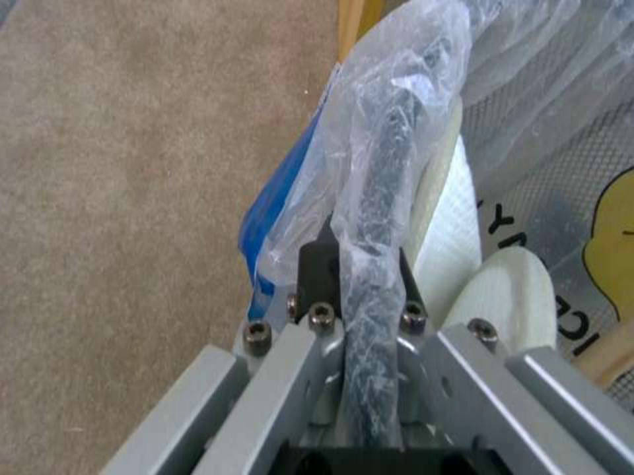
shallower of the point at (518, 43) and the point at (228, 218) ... the point at (518, 43)
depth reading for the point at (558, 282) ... 213 mm
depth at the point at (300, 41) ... 589 mm
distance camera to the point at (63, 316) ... 359 mm
